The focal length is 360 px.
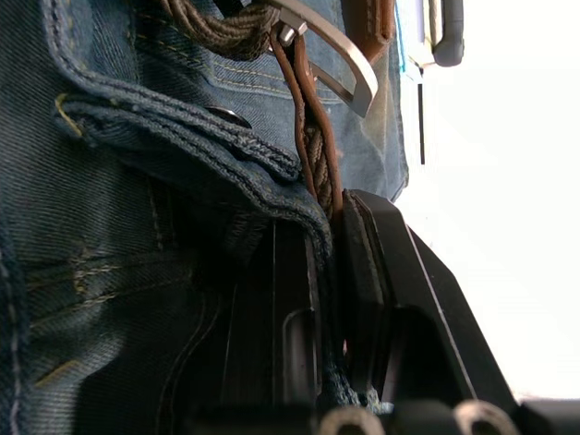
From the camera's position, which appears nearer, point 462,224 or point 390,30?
point 390,30

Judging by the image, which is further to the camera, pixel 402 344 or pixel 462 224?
pixel 462 224

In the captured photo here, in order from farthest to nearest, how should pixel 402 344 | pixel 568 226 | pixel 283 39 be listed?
pixel 568 226 → pixel 283 39 → pixel 402 344

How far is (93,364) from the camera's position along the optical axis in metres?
0.078

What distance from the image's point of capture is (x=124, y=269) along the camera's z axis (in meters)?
0.086

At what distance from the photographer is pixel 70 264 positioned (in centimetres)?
7.6

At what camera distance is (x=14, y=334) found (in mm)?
66

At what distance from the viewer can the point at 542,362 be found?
24.59 inches

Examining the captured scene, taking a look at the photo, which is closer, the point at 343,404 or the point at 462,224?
the point at 343,404

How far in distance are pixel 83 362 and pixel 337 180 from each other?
0.067 m

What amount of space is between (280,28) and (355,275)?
57 millimetres

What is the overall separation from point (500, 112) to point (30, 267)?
70.4cm

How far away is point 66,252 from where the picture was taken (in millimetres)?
76

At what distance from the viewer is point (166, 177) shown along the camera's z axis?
0.079 m

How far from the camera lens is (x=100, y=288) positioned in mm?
81

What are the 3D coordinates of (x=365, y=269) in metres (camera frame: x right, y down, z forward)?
(0.013, 0.009, 0.064)

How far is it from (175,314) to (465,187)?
2.161ft

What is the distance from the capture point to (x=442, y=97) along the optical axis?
648 millimetres

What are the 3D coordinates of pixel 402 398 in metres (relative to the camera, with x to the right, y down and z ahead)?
(0.019, 0.031, 0.063)

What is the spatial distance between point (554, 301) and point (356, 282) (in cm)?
70.9

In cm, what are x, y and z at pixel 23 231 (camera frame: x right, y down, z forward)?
(-5.2, 0.3, 7.0)

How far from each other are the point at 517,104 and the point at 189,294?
0.679 meters

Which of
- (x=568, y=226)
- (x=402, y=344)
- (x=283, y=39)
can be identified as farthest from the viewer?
(x=568, y=226)
